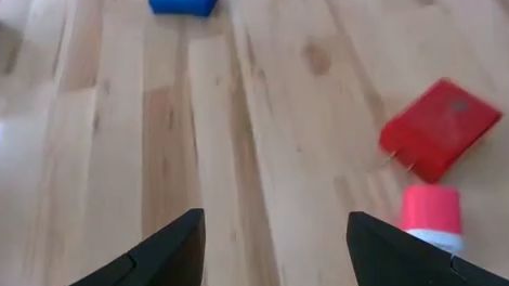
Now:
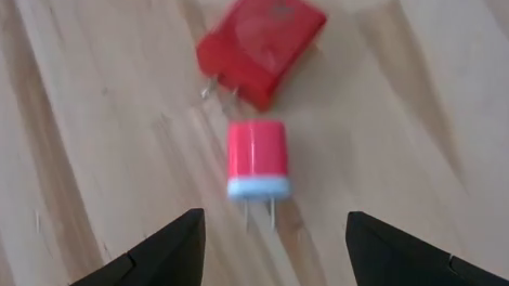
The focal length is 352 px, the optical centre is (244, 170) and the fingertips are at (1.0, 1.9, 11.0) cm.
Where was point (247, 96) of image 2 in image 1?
[420, 170]
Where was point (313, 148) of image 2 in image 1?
[481, 224]
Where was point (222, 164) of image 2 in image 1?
[393, 219]
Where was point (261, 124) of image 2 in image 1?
[438, 189]
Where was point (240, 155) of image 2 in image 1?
[417, 211]
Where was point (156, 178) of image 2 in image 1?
[333, 222]
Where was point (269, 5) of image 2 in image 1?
[448, 102]
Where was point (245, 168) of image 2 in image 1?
[422, 222]
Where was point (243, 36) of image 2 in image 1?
[424, 122]
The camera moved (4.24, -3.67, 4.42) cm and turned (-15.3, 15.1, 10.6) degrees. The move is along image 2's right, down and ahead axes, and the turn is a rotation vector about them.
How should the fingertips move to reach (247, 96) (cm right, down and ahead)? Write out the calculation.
Same point in image 1: (420, 170)
Lens distortion: small
Corrected for the turn = (420, 170) rotated by (15.3, -15.1, -10.6) degrees = (309, 55)
Parallax in x = 309 - 247 = 62 px
Pixels from centre = 309 - 244 = 65 px
Depth = (focal length · move right - pixels from centre · move ahead) / parallax = (352 · 4.24 - 65 · 4.42) / 62 = (1492.48 - 287.3) / 62 = 1205.18 / 62 = 19.4 cm
Right of the camera = (x - centre x) · depth / focal length = (247 - 244) · 19.4 / 352 = 0.2 cm
Down from the camera = (y - centre y) · depth / focal length = (96 - 170) · 19.4 / 352 = -4.1 cm
Offset = (right, down, depth) - fingertips = (0.2, -4.1, 19.4) - (1.0, 1.9, 11.0) = (-0.8, -6.0, 8.4) cm
Would closing now pinch that exact spot? no
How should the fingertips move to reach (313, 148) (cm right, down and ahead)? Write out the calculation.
Same point in image 1: (481, 224)
Lens distortion: small
Corrected for the turn = (481, 224) rotated by (15.3, -15.1, -10.6) degrees = (363, 97)
Parallax in y = 97 - 148 = -51 px
Pixels from centre = 97 - 170 = -73 px
Depth = (focal length · move down - pixels from centre · move ahead) / parallax = (352 · (-3.67) - (-73) · 4.42) / (-51) = (-1291.84 - (-322.66)) / (-51) = -969.18 / (-51) = 19.0 cm
Right of the camera = (x - centre x) · depth / focal length = (313 - 244) · 19.0 / 352 = 3.7 cm
Down from the camera = (y - centre y) · depth / focal length = (148 - 170) · 19.0 / 352 = -1.2 cm
Offset = (right, down, depth) - fingertips = (3.7, -1.2, 19.0) - (1.0, 1.9, 11.0) = (2.7, -3.1, 8.0) cm
Would closing now pinch that exact spot? no
